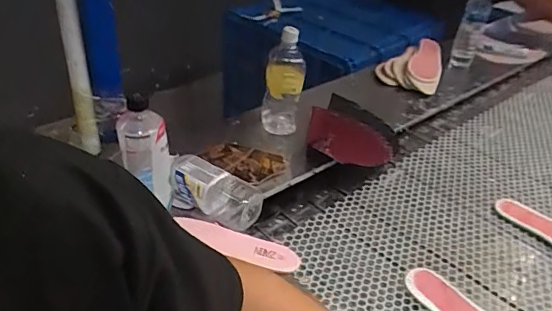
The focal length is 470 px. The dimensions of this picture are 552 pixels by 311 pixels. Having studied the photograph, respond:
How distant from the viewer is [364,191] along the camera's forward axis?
3.093 feet

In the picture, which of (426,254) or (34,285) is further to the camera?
(426,254)

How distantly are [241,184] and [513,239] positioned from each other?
487 millimetres

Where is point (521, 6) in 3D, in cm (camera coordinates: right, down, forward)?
(69.9, -42.3, 132.9)

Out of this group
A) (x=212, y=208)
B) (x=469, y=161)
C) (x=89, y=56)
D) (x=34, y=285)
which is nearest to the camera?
(x=34, y=285)

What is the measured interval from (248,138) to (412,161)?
368 mm

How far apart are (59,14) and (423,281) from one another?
0.650 metres

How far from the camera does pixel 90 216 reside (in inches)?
8.60

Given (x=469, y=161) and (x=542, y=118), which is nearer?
(x=469, y=161)

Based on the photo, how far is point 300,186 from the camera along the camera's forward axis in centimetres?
94.8

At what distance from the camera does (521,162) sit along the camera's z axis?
102.1cm

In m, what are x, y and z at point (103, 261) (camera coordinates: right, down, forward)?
(-0.082, 0.050, 0.222)

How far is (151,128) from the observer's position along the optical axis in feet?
2.187

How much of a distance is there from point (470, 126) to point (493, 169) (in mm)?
156

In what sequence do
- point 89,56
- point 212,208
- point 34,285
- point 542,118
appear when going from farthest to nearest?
point 542,118
point 212,208
point 89,56
point 34,285

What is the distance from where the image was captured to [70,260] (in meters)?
0.210

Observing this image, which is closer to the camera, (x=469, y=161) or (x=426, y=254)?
(x=426, y=254)

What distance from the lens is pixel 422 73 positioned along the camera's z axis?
116.9 cm

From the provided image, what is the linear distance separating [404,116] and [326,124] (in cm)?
22.5

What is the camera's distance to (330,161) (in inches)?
36.14

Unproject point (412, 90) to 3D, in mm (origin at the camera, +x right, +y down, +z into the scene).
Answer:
(341, -164, 1172)

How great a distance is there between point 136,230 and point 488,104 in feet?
4.035

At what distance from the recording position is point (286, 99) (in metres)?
0.940
